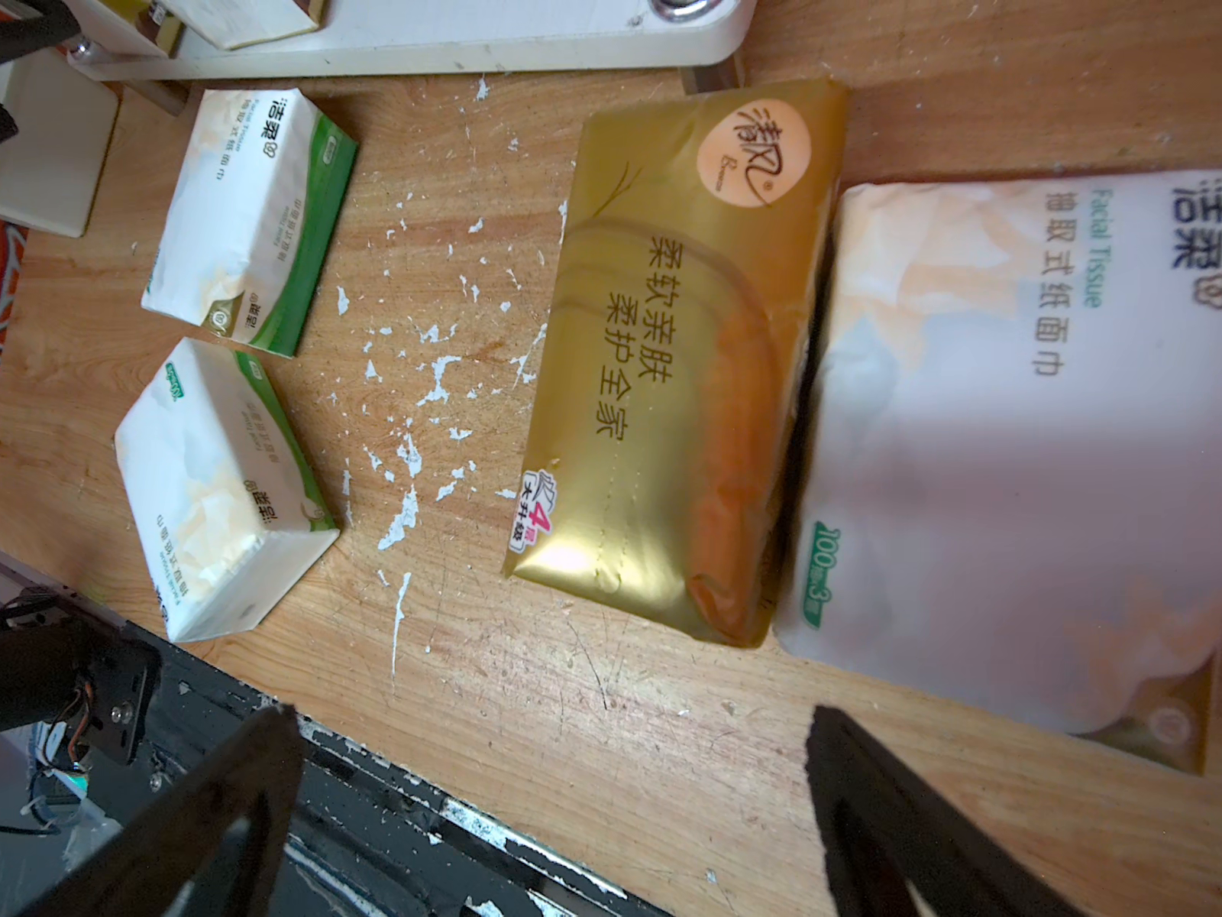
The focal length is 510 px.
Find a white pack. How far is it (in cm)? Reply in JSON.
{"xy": [1032, 436], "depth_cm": 12.8}
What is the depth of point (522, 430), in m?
0.256
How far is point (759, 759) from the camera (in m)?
0.195
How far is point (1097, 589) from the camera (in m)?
0.120
